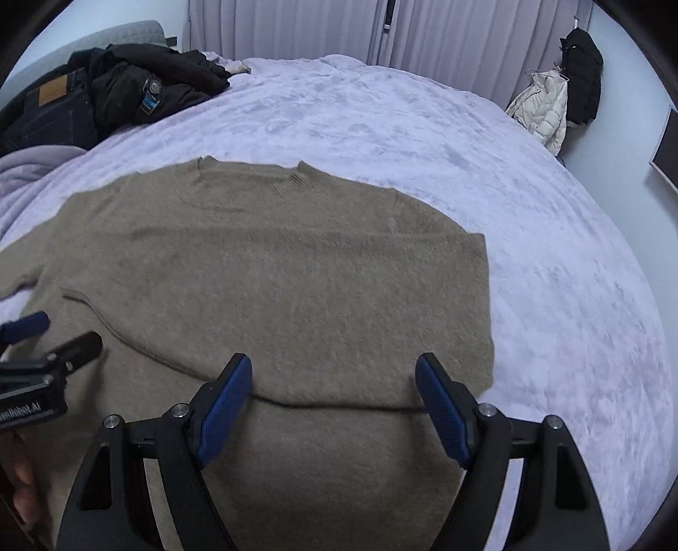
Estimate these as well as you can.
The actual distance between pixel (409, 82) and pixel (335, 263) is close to 0.92 m.
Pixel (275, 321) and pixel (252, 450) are 0.08 m apart.
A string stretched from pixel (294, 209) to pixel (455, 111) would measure 0.60 m.
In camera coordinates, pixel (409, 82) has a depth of 0.68 m.
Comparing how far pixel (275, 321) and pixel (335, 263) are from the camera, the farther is pixel (335, 263).
